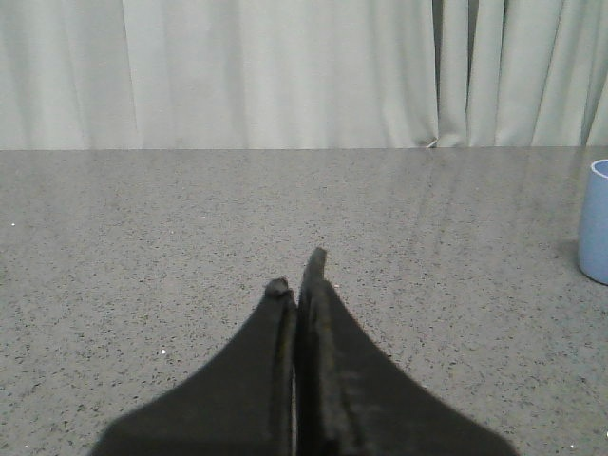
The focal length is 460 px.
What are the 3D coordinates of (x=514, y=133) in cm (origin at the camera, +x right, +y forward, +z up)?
(38.2, 85.4, 13.4)

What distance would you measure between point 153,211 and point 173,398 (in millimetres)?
549

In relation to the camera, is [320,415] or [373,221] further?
[373,221]

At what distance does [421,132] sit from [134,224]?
1.730 feet

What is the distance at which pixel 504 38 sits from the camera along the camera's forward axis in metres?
0.80

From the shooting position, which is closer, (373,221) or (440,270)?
(440,270)

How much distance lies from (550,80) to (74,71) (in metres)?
0.80

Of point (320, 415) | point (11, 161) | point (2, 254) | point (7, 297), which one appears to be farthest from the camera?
point (11, 161)

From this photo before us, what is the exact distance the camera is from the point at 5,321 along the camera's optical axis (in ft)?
1.27

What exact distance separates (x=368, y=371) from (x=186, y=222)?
506 mm

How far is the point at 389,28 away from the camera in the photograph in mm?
767

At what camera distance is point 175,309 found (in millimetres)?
406

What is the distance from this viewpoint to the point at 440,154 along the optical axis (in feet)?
2.67

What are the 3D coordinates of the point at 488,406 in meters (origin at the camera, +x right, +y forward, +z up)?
(0.123, 0.313, -0.133)

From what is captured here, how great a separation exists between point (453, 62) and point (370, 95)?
0.475ft

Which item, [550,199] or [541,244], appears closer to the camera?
[541,244]

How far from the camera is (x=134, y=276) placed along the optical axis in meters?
0.45

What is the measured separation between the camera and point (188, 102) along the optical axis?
0.78m

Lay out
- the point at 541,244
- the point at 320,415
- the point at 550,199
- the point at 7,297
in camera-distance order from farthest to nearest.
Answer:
the point at 550,199
the point at 541,244
the point at 7,297
the point at 320,415

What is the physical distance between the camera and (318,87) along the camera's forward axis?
0.80 meters

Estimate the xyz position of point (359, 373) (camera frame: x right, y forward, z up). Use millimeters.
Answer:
(9, 76, -27)

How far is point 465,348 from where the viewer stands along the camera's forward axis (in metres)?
0.36

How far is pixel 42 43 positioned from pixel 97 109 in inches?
4.85
